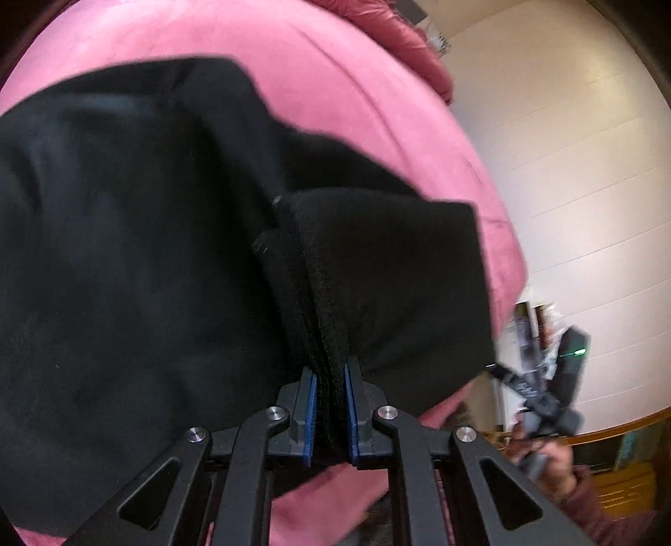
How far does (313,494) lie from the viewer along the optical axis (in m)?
0.124

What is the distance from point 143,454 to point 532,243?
236.7cm

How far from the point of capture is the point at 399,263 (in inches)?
6.08

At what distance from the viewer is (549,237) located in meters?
1.486

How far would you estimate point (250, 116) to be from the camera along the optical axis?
0.118 metres

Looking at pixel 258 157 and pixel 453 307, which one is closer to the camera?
pixel 258 157

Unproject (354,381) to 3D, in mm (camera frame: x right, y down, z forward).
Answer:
(9, 34, 93)

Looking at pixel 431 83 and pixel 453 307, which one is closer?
pixel 453 307

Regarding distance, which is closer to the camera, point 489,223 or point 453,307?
point 453,307

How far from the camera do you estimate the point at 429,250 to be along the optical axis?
0.566 ft

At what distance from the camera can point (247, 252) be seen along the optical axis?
123 mm

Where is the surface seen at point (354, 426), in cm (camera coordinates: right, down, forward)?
(0.7, 4.1, 7.2)

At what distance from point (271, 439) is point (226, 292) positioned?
73 mm

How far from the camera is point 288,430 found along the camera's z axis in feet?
0.231

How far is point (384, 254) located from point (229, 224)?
86mm

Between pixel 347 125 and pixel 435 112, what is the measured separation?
2.127 ft

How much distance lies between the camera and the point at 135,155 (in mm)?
89

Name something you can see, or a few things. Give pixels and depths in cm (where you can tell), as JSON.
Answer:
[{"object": "pink bed cover", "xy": [335, 83], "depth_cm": 26.4}, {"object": "black pants", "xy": [126, 261], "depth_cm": 8.8}, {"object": "white wall", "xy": [565, 168]}]
